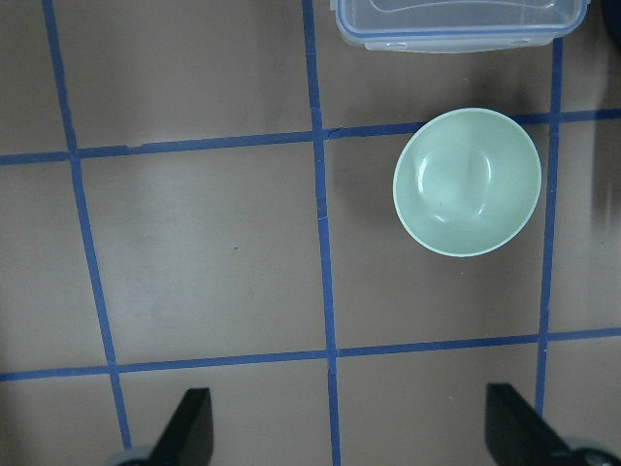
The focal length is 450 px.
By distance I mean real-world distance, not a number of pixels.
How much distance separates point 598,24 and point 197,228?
0.442 metres

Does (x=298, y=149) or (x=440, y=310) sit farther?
(x=440, y=310)

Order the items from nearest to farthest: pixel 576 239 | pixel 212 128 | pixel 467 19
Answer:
pixel 467 19
pixel 212 128
pixel 576 239

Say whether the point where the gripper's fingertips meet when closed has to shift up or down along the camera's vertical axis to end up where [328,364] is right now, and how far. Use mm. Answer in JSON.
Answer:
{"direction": "down", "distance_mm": 90}

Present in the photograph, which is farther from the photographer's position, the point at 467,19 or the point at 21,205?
the point at 21,205

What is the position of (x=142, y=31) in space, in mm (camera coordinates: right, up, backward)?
(-161, 190, -425)

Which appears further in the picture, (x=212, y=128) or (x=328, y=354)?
(x=328, y=354)

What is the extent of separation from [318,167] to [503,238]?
190 mm

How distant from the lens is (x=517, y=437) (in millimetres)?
123

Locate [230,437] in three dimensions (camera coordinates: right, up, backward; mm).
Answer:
(-96, -239, -528)

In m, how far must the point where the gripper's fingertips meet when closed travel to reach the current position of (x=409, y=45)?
0.303

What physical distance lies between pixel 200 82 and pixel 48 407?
1.327 feet

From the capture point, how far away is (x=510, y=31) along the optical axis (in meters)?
0.359

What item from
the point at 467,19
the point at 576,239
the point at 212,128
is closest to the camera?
the point at 467,19

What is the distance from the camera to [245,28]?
42.6cm

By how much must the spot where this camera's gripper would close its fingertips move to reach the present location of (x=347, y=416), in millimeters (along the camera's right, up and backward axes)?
(29, -156, -364)

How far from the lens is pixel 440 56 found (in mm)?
436

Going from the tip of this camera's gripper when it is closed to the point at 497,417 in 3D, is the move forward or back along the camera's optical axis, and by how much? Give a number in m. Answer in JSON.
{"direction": "back", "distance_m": 0.024}

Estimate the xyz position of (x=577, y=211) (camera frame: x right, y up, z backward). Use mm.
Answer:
(278, 23, -472)

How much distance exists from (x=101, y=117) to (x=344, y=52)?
0.246 metres

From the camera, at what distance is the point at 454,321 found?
499mm

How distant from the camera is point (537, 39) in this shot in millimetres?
366

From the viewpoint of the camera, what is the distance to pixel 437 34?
35.9cm

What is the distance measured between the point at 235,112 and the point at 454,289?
296mm

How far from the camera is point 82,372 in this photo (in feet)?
1.659

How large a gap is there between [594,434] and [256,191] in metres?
0.490

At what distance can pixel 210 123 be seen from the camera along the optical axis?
44.6 cm
